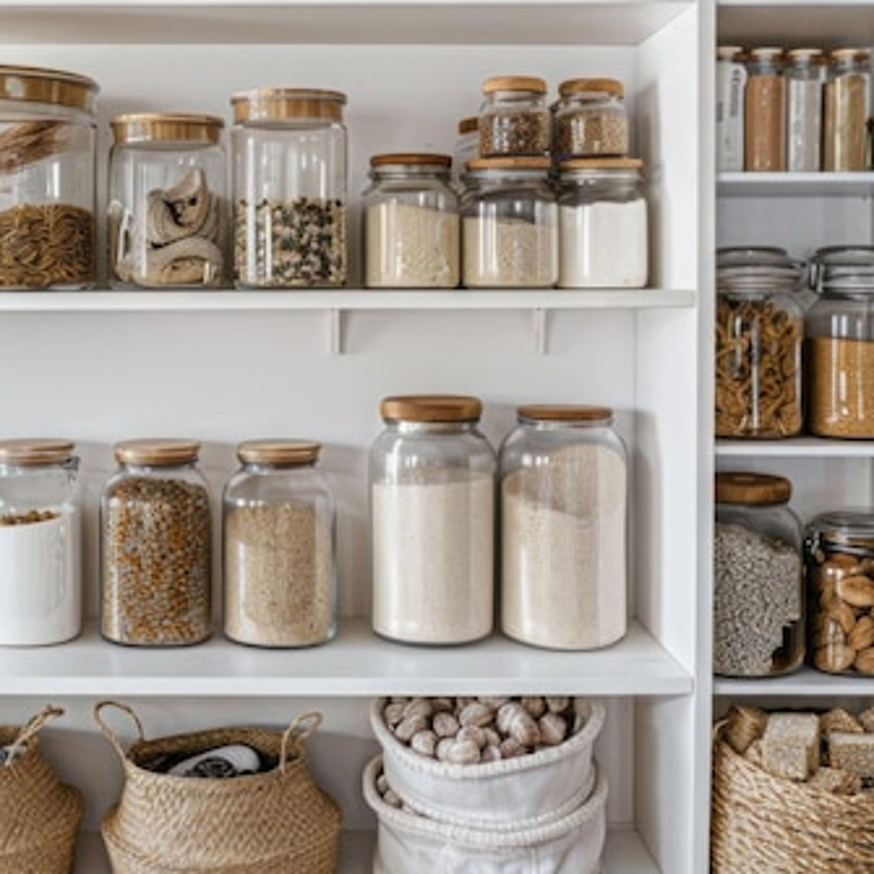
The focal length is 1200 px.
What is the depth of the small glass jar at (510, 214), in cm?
158.3
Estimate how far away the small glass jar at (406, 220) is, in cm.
158.8
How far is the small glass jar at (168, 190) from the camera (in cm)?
159.6
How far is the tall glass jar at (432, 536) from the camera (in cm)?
161.4
